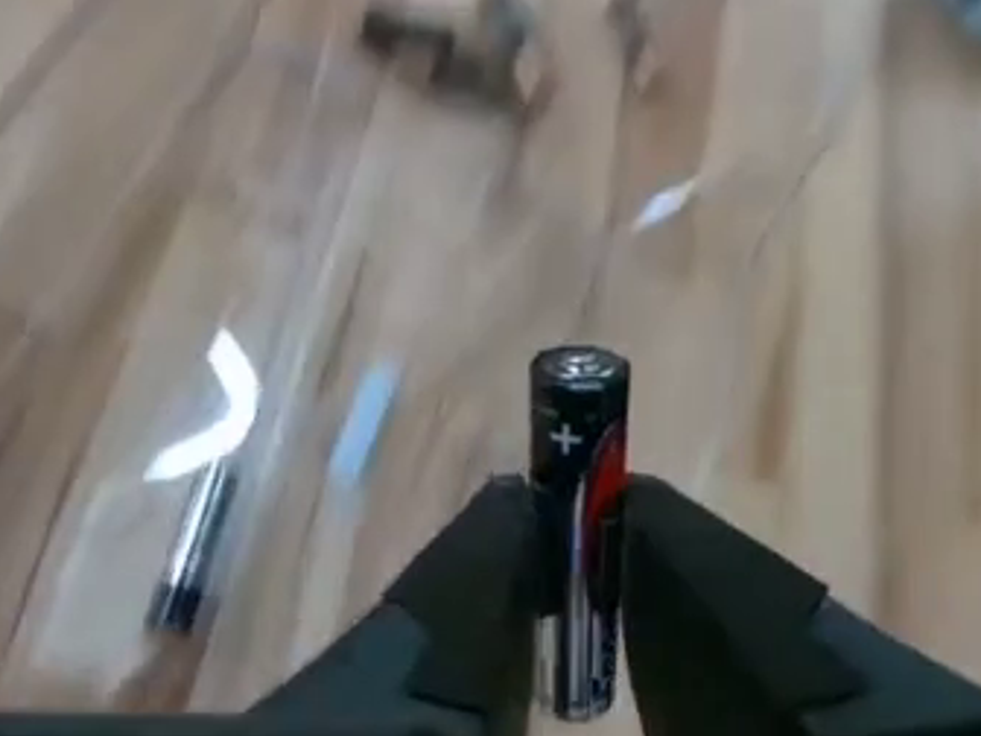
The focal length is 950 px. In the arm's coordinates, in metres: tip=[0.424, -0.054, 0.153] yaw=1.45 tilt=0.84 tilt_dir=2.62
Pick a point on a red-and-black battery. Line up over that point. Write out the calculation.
Red-and-black battery: at (579, 527)
Going straight down, the gripper lands at: (289, 661)
Gap right in the picture ≈ -0.005 m, ignoring height (the point only appears right of the landing spot because of the viewpoint)
Gap up in the picture ≈ -0.002 m
Picture right, in the arm's axes = (cos(yaw), sin(yaw)) = (cos(1.45), sin(1.45)) = (0.121, 0.993)
Picture up, in the arm's axes = (-sin(yaw), cos(yaw)) = (-0.993, 0.121)
Move = gap right × picture right + gap up × picture up = -0.005 × (0.121, 0.993) + (-0.002) × (-0.993, 0.121) = (0.001, -0.005) m
Goal = tip + move = (0.424, -0.054) + (0.001, -0.005) = (0.425, -0.059) m
Distance to move = √(0.001² + (-0.005)²) = 0.005 m
Lined up before moving (within 0.02 m)? 0.005 < 0.02, so yes
